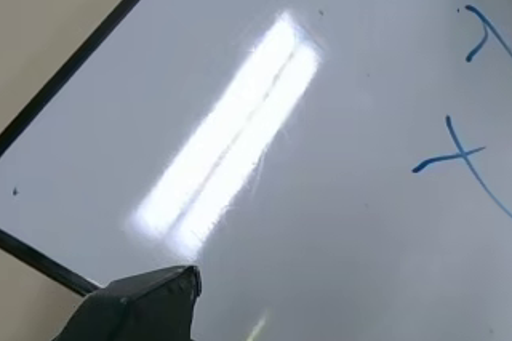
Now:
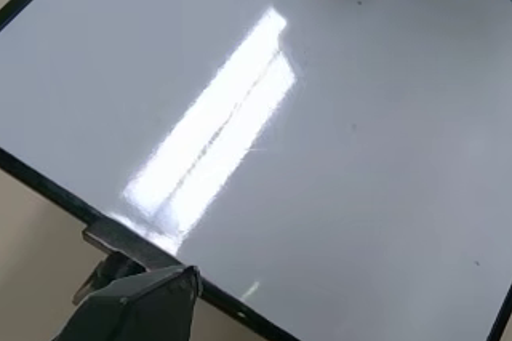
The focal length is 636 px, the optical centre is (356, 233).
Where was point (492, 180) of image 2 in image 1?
[503, 244]
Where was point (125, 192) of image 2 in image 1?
hidden
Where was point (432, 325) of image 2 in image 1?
out of view
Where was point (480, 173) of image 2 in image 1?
[491, 239]
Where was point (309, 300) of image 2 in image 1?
out of view
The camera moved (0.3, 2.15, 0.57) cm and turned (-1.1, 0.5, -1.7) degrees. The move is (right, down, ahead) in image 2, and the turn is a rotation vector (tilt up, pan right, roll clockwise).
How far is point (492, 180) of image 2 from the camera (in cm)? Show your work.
In image 1: (503, 244)
Lens distortion: small
Corrected for the turn = (503, 244) rotated by (1.1, -0.5, 1.7) degrees = (497, 236)
Parallax in y = 236 − 180 = 56 px
Pixels from centre = 236 − 233 = 3 px
Depth = (focal length × move down − pixels from centre × move ahead) / parallax = (636 × 2.15 − 3 × 0.57) / 56 = (1367.4 − 1.71) / 56 = 1365.69 / 56 = 24.4 cm
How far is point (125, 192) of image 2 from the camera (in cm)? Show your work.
In image 1: hidden, so can't triangulate
Depth by eye ≈ 18.6 cm
